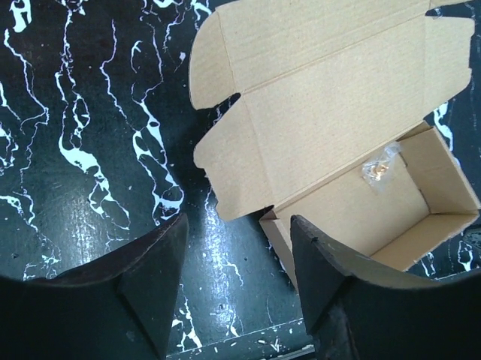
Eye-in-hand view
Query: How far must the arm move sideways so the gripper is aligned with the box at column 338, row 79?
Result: 7.1 cm to the right
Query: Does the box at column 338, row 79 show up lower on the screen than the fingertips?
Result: no
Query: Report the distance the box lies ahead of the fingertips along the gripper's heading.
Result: 11.2 cm
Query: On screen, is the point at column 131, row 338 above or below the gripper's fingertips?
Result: below
